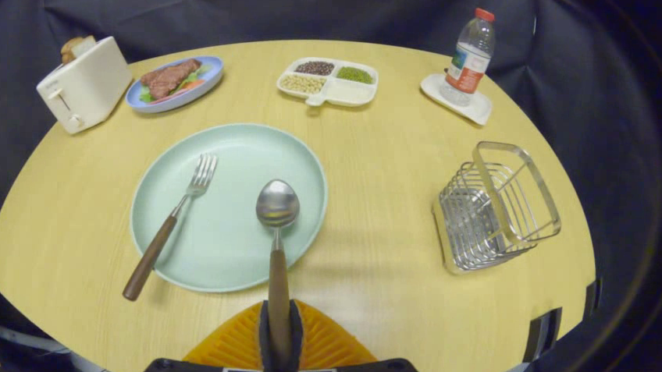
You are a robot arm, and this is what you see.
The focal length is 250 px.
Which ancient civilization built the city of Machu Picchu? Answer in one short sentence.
The Inca built Machu Picchu.
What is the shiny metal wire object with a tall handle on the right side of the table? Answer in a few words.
A metal wire basket
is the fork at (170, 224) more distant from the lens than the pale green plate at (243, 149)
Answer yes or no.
no
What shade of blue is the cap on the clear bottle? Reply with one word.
Red
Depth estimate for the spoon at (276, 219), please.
about 20.5 cm
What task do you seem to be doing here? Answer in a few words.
Moving cutlery at a table
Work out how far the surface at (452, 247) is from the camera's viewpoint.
about 21.4 cm
